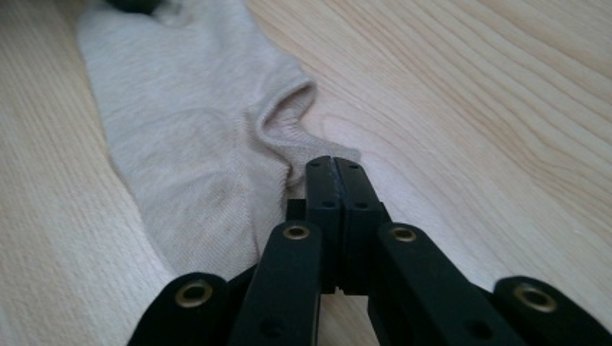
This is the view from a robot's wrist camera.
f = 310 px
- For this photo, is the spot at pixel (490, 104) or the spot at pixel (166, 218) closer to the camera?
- the spot at pixel (166, 218)
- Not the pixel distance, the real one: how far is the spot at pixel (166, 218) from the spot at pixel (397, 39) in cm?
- 12.8 centimetres
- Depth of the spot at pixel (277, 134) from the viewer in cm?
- 10.6 centimetres
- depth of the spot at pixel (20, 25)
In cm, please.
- 14.7 centimetres
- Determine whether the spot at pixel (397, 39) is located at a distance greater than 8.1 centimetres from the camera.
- yes
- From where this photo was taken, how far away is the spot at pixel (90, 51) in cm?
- 13.8 centimetres
